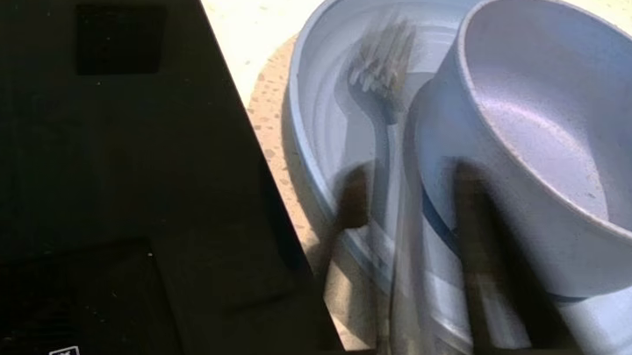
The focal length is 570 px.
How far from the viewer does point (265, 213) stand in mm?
177

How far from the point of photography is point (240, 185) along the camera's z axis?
18.0 centimetres

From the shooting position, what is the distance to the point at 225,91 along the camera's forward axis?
0.202 meters

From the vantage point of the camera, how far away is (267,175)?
18.5cm

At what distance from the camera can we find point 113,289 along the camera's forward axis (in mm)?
149

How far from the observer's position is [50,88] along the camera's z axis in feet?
0.592

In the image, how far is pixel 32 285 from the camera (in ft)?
0.474

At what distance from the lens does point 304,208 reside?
18.2cm
